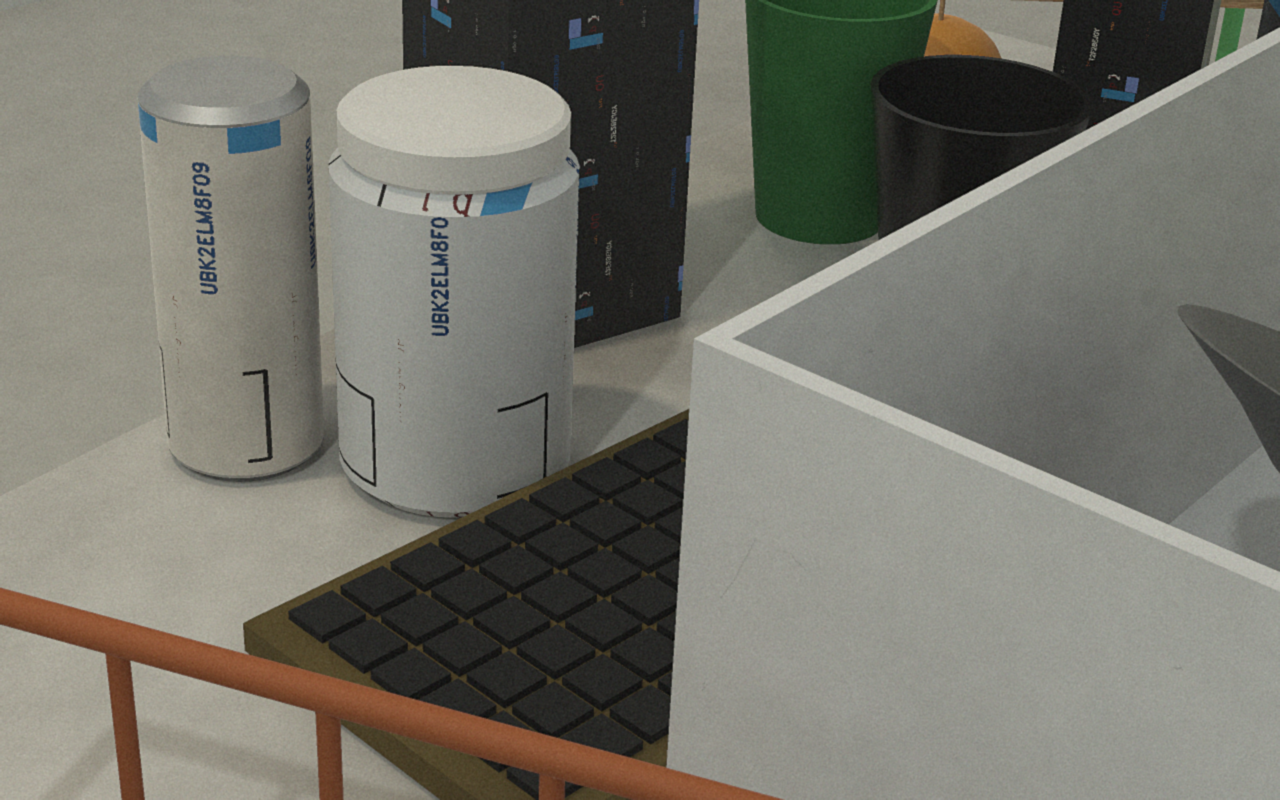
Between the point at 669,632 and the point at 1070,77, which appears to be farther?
the point at 1070,77

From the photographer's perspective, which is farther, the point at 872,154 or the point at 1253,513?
the point at 872,154

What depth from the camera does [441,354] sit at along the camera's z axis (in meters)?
0.62

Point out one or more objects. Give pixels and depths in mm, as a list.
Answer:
- can (234,264): 631 mm

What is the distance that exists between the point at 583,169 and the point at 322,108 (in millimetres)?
1902

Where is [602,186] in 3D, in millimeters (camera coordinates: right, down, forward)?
(-14, -79, 739)

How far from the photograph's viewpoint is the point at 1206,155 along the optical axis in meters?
0.58

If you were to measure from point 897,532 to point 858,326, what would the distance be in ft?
0.24

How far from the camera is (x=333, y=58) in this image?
8.947 feet

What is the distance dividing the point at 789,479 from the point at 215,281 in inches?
11.04

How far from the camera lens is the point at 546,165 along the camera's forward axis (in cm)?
61.3

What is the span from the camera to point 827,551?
0.41 meters

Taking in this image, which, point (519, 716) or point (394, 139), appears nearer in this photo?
point (519, 716)

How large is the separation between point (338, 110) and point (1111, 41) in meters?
0.36

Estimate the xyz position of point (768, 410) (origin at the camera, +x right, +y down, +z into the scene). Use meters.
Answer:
(0.026, 0.002, 0.410)

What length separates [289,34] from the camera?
280.1cm

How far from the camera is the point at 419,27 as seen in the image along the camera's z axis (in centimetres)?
73.6

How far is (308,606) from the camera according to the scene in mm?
587
